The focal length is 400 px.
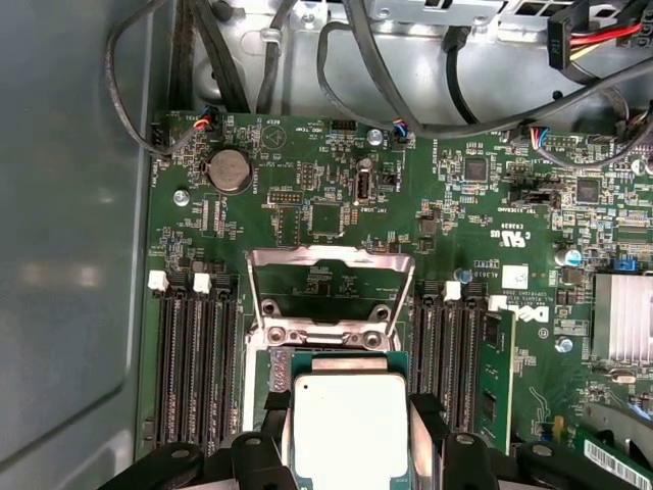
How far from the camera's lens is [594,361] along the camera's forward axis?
20.3 cm

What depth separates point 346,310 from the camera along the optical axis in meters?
0.202

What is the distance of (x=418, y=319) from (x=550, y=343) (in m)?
0.070

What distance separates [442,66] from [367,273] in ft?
0.390

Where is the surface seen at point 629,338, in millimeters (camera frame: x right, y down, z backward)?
(146, 42, -192)

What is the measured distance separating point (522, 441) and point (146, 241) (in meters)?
0.214

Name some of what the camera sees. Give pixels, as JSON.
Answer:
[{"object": "cpu cover", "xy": [333, 255]}]

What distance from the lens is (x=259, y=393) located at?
199 millimetres

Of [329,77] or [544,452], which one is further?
[329,77]

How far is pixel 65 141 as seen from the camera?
13.8 centimetres

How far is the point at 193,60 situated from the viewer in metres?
0.218

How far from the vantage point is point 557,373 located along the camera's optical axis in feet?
0.664

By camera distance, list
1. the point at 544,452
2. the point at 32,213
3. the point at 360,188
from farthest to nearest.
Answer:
the point at 360,188 → the point at 32,213 → the point at 544,452

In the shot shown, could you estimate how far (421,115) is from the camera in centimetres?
21.7

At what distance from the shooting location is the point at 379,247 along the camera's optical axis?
7.97 inches

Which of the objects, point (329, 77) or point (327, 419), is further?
point (329, 77)

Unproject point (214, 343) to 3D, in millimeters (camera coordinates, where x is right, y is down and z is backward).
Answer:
(-55, 46, -198)

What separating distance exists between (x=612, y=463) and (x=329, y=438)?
0.114 meters
